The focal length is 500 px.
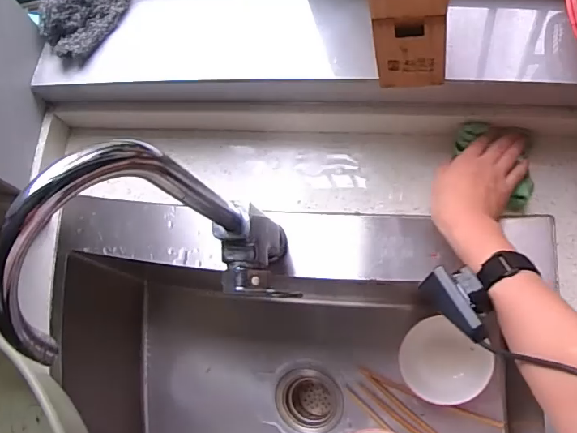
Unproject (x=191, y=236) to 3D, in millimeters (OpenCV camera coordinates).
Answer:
(-124, 27, 622)

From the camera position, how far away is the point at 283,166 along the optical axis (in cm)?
62.2

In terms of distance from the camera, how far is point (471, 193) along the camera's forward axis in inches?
18.08

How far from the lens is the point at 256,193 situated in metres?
0.612

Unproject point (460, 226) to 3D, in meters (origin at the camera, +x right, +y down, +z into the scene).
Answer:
(0.158, 0.010, 0.442)

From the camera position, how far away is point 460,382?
0.664 metres

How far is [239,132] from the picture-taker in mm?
636

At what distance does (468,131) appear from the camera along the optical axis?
20.38 inches

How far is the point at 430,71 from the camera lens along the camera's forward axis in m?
0.457

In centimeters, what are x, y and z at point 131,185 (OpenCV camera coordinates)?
(-21.8, -3.2, 65.6)

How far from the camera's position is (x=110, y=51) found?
60.9 cm

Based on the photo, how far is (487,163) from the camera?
489mm
